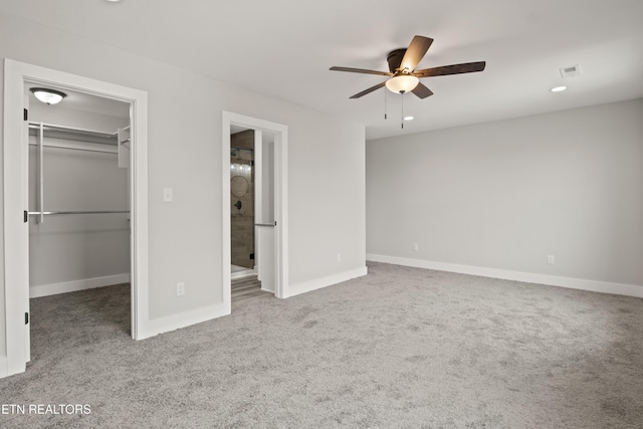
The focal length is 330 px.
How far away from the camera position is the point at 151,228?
2953 millimetres

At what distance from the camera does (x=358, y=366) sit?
7.77 ft

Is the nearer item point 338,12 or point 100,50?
point 338,12

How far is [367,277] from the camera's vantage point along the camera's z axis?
5238mm

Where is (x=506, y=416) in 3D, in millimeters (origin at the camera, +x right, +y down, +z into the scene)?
(1003, 1092, 1811)

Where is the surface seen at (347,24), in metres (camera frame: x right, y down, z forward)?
(0.18, -1.36, 2.40)

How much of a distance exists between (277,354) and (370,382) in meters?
0.77

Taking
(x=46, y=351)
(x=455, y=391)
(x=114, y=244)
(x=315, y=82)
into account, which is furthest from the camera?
(x=114, y=244)

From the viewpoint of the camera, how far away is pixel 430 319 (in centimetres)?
332

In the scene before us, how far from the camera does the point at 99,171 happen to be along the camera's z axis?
479 centimetres

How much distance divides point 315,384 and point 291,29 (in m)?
2.47

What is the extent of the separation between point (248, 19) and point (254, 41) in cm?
32

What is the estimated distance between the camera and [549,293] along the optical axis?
4.29 meters

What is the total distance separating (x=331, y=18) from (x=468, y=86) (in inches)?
80.8

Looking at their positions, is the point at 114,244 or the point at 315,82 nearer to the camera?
the point at 315,82

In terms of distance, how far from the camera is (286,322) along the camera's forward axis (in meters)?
3.27

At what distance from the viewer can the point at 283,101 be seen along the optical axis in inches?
162

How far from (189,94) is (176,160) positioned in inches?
25.8

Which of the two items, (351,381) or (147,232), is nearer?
(351,381)

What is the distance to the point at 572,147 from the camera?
4.59 m

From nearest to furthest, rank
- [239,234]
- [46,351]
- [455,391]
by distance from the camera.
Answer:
[455,391]
[46,351]
[239,234]

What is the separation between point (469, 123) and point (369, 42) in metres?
3.36

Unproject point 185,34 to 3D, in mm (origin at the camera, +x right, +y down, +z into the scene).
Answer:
(-1035, -1367, 2545)
